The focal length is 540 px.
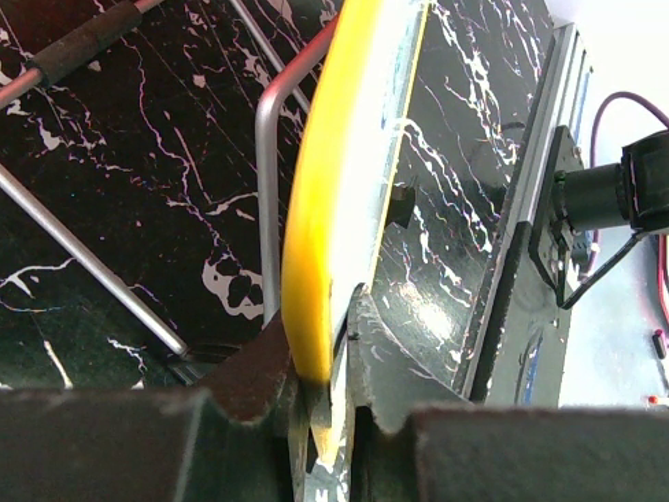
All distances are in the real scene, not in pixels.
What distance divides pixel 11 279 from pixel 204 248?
7.7cm

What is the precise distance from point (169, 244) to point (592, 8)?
69.8 cm

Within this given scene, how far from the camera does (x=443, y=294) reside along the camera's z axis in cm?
37.6

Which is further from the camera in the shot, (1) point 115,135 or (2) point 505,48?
(2) point 505,48

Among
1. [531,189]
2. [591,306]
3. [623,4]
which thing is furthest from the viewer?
[623,4]

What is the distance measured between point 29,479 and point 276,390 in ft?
0.189

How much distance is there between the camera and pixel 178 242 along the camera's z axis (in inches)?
8.82

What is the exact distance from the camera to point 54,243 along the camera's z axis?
186 mm

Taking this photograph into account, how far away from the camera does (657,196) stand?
0.459 metres

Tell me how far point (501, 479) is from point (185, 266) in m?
0.203

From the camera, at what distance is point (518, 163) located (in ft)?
1.674

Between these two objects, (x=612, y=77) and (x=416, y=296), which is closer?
(x=416, y=296)

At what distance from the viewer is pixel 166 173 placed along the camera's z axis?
0.223 m

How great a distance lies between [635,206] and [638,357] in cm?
32.7

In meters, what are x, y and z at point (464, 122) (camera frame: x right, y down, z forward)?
(0.105, -0.105, 0.433)

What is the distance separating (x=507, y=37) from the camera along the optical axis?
20.86 inches

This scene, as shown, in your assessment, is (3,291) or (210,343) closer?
(3,291)

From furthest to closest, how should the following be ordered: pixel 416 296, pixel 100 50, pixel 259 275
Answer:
1. pixel 416 296
2. pixel 259 275
3. pixel 100 50

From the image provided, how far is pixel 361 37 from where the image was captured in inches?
2.85

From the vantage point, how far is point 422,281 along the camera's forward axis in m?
0.358

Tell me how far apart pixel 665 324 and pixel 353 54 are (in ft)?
3.193

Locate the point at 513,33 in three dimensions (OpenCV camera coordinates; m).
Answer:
(0.185, -0.225, 0.545)

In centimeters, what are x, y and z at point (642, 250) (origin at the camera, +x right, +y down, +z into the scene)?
(47.1, -0.1, 81.6)
